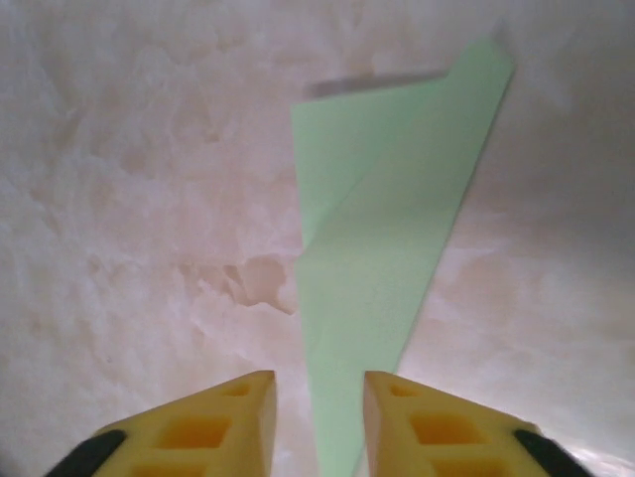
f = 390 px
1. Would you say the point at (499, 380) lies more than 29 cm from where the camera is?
no
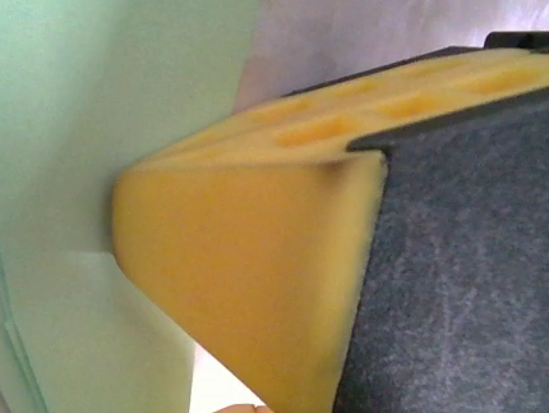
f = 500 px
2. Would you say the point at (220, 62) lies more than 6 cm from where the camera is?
yes
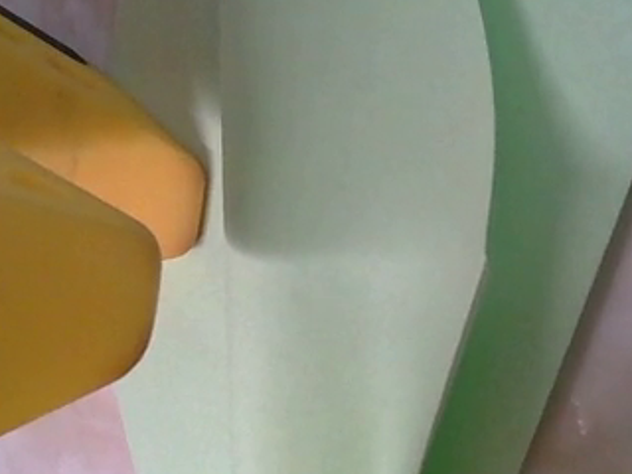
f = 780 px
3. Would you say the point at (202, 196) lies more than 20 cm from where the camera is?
no
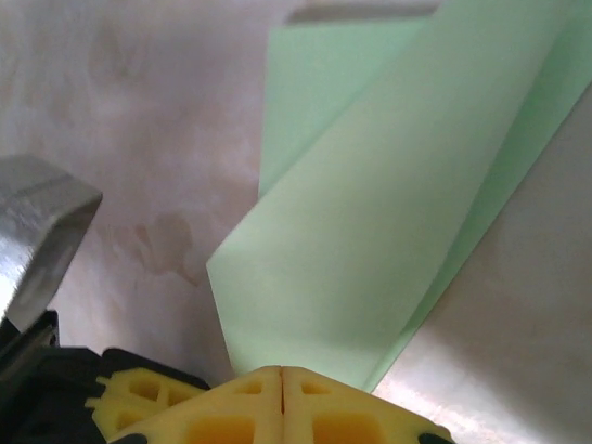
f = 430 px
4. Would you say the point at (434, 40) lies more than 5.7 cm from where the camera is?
yes
